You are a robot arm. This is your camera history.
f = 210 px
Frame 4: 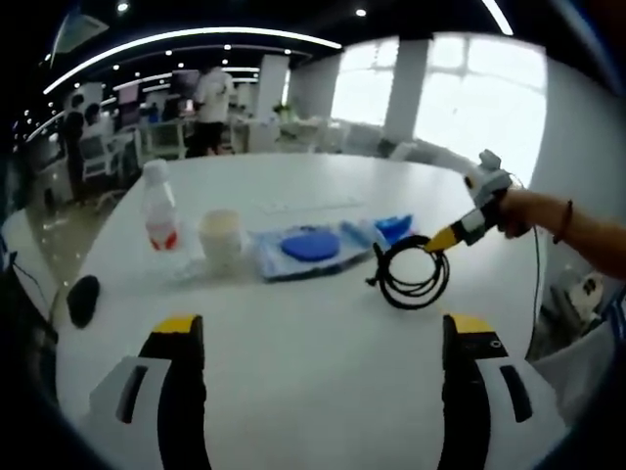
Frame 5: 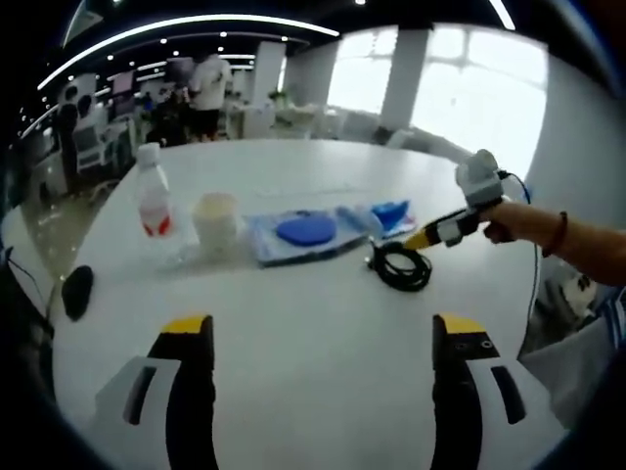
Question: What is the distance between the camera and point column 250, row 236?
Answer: 33.6cm

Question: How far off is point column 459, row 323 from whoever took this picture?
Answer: 8.2cm

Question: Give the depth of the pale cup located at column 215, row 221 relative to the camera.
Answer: 24.0cm

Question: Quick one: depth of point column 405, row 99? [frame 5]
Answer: 233.9cm

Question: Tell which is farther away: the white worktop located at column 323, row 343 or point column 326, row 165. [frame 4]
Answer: Point column 326, row 165

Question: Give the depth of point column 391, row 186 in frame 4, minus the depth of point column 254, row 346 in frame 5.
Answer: 59.0cm

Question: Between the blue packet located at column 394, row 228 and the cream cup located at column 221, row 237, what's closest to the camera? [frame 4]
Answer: The cream cup

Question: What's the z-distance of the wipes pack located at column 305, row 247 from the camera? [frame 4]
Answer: 35.2cm

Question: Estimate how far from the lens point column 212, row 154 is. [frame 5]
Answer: 66.6cm

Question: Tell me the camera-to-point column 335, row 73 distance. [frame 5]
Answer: 346.0cm

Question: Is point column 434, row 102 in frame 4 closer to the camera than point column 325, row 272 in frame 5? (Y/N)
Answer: N

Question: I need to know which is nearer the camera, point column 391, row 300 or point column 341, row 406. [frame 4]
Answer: Point column 341, row 406

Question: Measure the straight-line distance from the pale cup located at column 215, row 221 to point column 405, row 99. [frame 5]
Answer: 307.5cm

